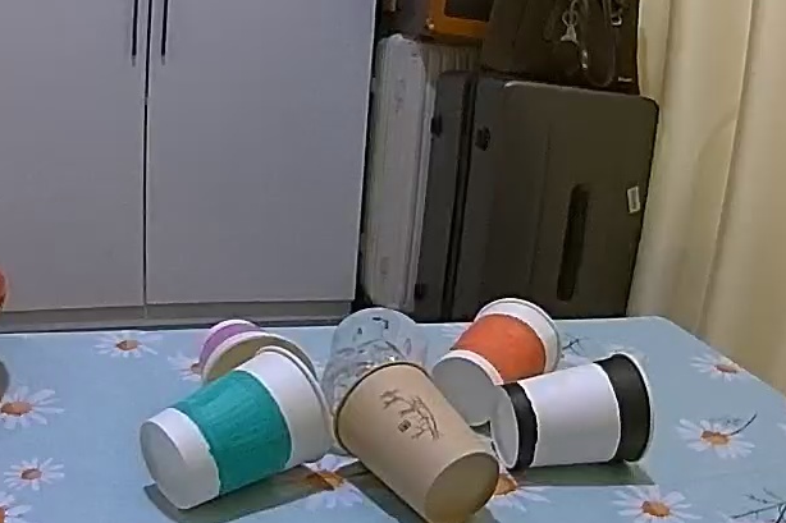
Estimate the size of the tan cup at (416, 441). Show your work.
Actual span ~ 10.4 cm
Edge pixels: (356, 381), (482, 507)
Span in the image = sqrt((482 - 356)**2 + (507 - 381)**2) = 178 px
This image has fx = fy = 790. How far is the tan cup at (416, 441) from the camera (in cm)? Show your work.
Distance = focal length * actual span / span in the image = 790 * 10.4 / 178 = 46.2 cm
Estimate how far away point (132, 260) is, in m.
1.760
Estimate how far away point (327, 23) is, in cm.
165.9
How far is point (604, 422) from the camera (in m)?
0.478
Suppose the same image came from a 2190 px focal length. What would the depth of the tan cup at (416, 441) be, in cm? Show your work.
Distance = focal length * actual span / span in the image = 2190 * 10.4 / 178 = 128.0 cm
